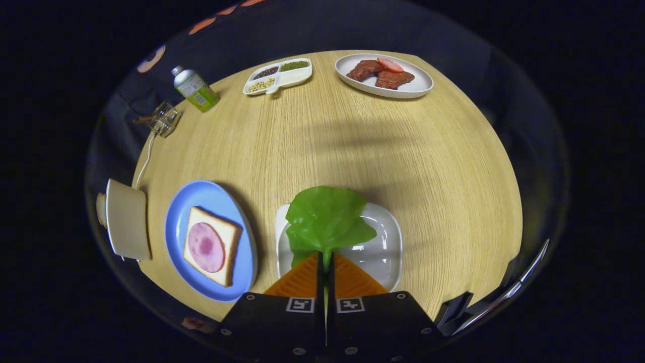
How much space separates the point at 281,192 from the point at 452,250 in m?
0.250

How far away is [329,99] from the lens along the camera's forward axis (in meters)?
0.248

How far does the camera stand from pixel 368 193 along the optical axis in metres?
0.197

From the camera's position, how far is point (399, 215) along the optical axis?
184mm

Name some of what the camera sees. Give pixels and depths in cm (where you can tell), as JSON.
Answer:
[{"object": "green bottle", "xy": [195, 88]}, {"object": "cream toaster", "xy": [126, 219]}, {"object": "white dish", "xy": [418, 83], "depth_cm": 23.2}, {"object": "wooden tabletop", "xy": [378, 151], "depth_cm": 21.3}, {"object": "blue plate", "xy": [201, 199], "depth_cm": 20.9}, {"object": "greens", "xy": [325, 219]}]

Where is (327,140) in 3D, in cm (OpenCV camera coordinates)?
(0.1, -7.8, 22.7)

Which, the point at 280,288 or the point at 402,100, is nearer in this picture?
the point at 280,288

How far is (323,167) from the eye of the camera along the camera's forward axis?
0.708 ft

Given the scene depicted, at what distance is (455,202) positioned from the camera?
0.581 feet

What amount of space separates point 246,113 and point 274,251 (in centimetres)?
29.1

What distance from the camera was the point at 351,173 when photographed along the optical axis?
208 mm

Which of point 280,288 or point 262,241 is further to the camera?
point 262,241

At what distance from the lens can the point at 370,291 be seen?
0.079 m

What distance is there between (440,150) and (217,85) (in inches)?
25.57

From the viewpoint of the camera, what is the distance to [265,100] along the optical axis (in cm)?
27.2

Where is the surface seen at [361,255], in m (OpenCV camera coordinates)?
(0.038, 0.087, 0.170)

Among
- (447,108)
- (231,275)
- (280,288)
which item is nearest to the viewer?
(280,288)

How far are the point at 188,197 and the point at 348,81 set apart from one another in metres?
0.358
